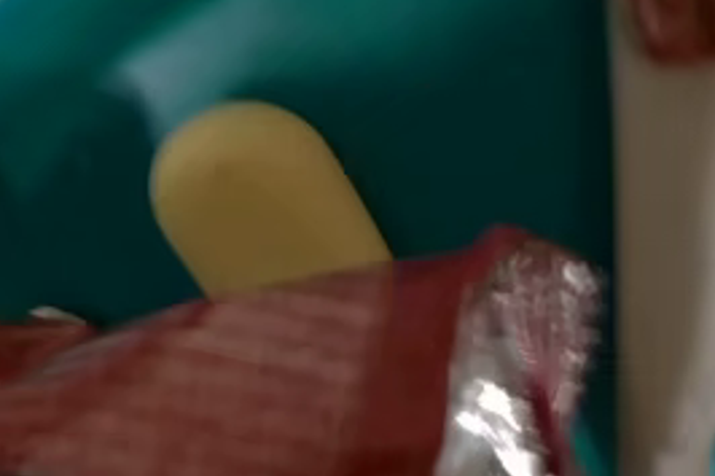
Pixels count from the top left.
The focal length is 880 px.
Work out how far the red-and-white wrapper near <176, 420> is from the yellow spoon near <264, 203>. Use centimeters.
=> ~2.7 cm
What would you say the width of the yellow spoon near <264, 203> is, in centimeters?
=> ~2.2 cm
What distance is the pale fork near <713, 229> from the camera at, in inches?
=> ~3.9 in
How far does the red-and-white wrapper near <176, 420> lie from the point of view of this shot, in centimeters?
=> ~9.5 cm
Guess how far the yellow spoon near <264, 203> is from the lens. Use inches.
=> ~4.1 in
